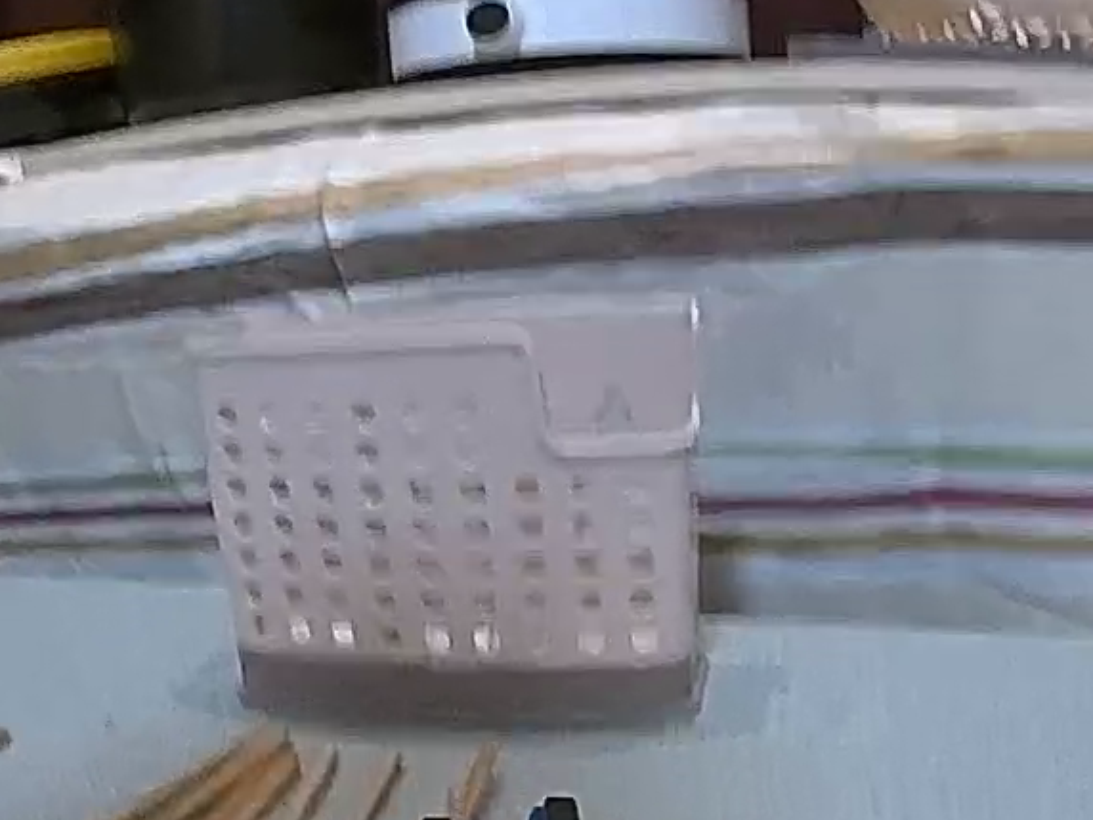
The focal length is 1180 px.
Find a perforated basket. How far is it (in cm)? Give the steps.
Location: (455, 511)
Opposite edges: (216, 521), (693, 505)
Span in pixels = √((693 − 216)² + (521 − 505)²) = 477 px
Real span ≈ 17.9 cm
Depth = focal length × real span ÷ span in pixels = 1180 × 17.9 ÷ 477 = 44.3 cm
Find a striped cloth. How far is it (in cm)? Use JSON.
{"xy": [1050, 346], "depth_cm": 49.7}
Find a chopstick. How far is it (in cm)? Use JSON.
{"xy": [169, 796], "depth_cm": 38.4}
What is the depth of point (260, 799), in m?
0.379
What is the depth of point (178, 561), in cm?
71.0
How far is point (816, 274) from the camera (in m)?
0.526
